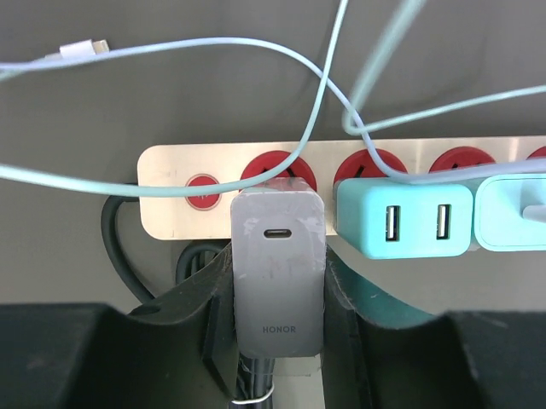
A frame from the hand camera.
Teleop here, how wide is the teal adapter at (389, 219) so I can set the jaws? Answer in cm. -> 2.5 cm
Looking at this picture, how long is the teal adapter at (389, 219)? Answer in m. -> 0.050 m
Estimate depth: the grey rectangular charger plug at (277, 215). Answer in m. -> 0.103 m
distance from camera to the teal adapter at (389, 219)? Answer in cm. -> 11.3 cm
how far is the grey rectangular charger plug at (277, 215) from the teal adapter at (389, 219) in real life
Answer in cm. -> 3.9 cm
